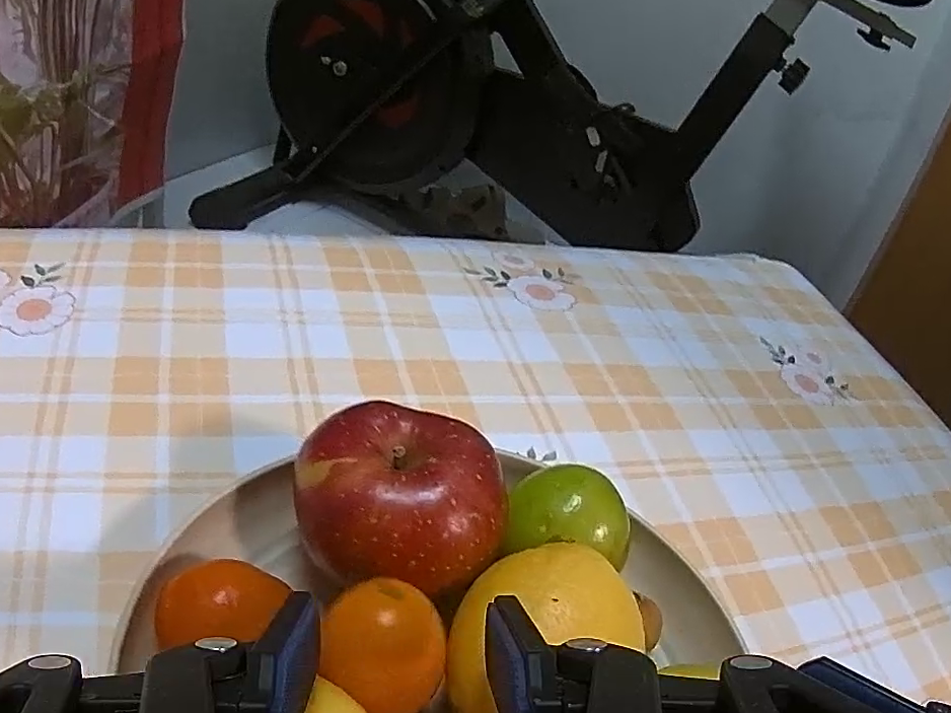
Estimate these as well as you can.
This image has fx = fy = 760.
<question>Planning a pinch grasp on the red apple: how wide is it in mm? Reply in plain English.</question>
<answer>I'd put it at 61 mm.</answer>
<question>Between the exercise bike near <388, 86> and the lemon near <568, 585>, what's the distance in mm? Reply in plain English.</question>
<answer>Best guess: 1185 mm.</answer>
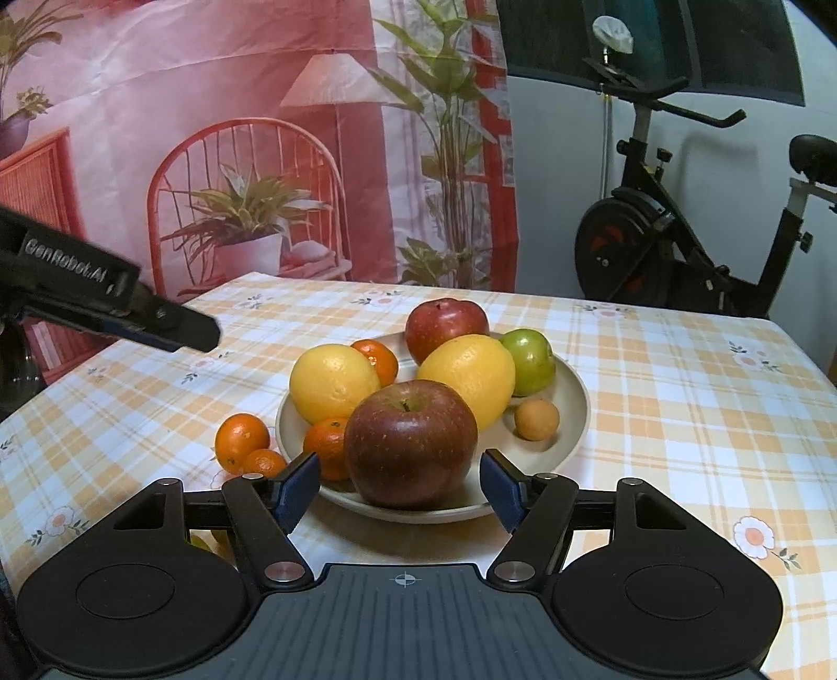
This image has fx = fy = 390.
<question>Planning a pinch grasp on the apple near <411, 438>: how wide is it in mm? Reply in plain English.</question>
<answer>I'd put it at 60 mm.</answer>
<question>Between the exercise bike near <637, 249> and the plate near <568, 393>, what's the distance in mm? Reply in plain English.</question>
<answer>Best guess: 1100 mm.</answer>
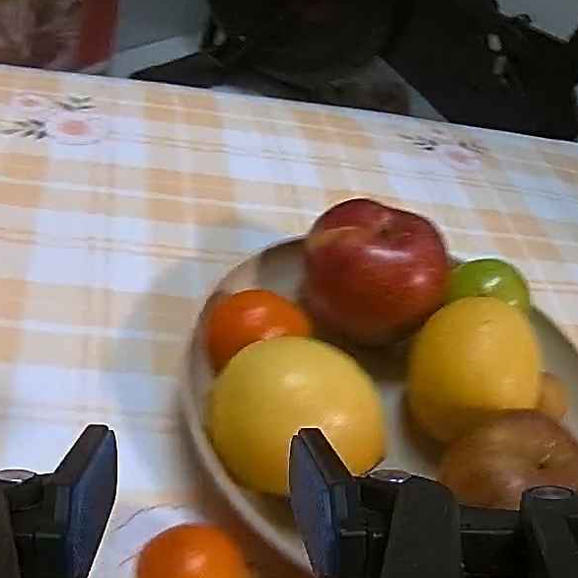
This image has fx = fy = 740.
<question>Between the red apple near <375, 266> and the beige plate near <276, 266>, what's the distance in mm? Reply in plain English.</question>
<answer>Best guess: 54 mm.</answer>
